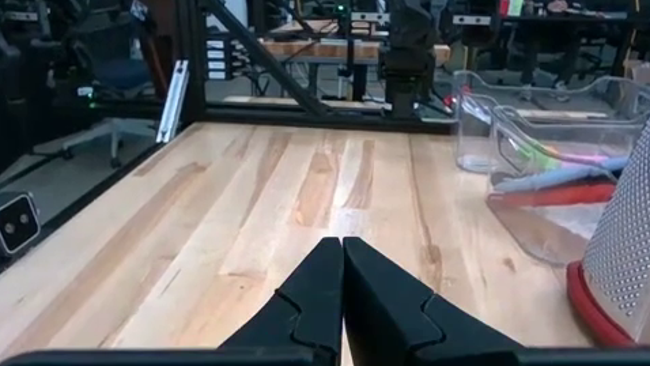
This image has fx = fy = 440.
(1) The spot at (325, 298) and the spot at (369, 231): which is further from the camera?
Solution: spot at (369, 231)
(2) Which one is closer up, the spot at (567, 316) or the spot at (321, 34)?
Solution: spot at (567, 316)
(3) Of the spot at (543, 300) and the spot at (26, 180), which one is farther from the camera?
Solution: spot at (26, 180)
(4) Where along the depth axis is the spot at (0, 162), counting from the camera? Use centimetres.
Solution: 268.8
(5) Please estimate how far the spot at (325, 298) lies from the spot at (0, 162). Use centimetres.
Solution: 331.8
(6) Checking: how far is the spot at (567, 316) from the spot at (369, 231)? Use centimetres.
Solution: 19.0
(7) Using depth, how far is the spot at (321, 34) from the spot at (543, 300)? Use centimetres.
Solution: 159.0
